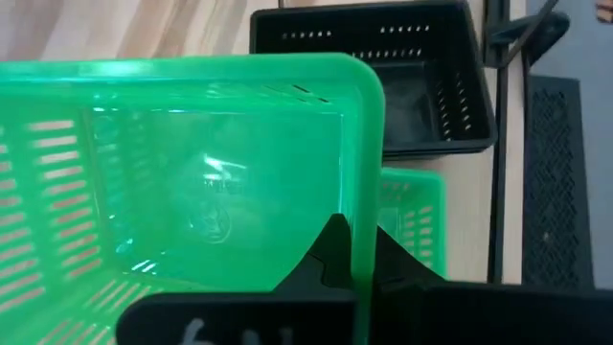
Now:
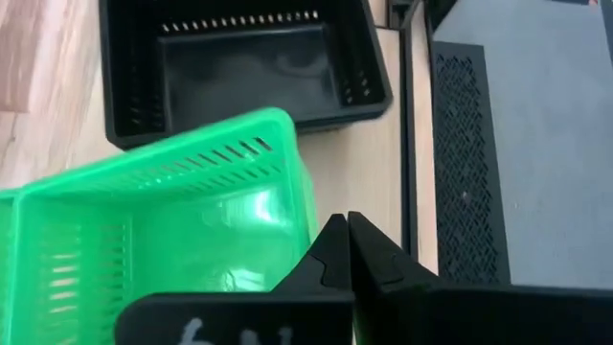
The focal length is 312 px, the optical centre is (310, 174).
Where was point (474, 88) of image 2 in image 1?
[564, 124]
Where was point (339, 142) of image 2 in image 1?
[432, 169]
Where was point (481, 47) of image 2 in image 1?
[576, 82]
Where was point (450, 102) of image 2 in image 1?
[536, 137]
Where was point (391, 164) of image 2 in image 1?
[481, 194]
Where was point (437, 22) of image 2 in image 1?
[535, 57]
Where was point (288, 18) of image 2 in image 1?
[394, 55]
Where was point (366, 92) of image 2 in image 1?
[467, 127]
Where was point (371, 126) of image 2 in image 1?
[467, 158]
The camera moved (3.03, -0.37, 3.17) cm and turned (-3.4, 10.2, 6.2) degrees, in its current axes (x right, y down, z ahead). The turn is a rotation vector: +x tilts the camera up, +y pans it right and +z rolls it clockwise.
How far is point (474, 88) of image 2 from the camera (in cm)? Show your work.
Same point in image 1: (564, 124)
Lens distortion: small
Without the rotation = (564, 124) rotated by (3.4, -10.2, -6.2) degrees = (478, 90)
Shift in x = 478 - 474 = 4 px, too small to triangulate
Depth ~ 62.5 cm
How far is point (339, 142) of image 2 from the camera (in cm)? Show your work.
Same point in image 1: (432, 169)
Lens distortion: small
Without the rotation = (432, 169) rotated by (3.4, -10.2, -6.2) degrees = (370, 142)
Shift in x = 370 - 339 = 31 px
Pixels from centre = 370 - 310 = 60 px
Depth = (focal length * move right - pixels from centre * move ahead) / shift = (312 * 3.03 - 60 * 3.17) / 31 = (945.36 - 190.2) / 31 = 755.16 / 31 = 24.4 cm
